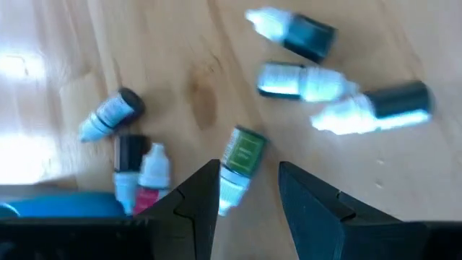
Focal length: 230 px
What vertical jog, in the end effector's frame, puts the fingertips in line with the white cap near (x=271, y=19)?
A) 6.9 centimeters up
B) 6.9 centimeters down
A
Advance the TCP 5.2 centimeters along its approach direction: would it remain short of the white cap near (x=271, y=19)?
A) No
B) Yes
A
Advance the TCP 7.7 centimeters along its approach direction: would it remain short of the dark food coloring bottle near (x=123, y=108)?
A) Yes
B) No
B
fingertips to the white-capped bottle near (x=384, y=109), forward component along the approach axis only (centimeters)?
0.5 centimeters
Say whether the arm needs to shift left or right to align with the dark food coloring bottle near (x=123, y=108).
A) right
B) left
B
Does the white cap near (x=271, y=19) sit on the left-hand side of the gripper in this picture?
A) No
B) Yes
A
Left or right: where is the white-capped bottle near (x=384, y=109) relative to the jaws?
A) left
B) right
B
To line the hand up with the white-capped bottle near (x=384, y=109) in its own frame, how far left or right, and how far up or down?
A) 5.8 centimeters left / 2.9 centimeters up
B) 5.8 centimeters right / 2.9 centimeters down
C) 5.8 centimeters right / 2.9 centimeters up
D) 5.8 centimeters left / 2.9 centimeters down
C
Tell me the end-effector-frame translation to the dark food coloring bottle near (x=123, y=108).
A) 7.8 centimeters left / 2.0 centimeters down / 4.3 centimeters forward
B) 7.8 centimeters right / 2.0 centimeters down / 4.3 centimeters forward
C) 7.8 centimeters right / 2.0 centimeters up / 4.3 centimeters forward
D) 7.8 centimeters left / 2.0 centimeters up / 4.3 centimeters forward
D
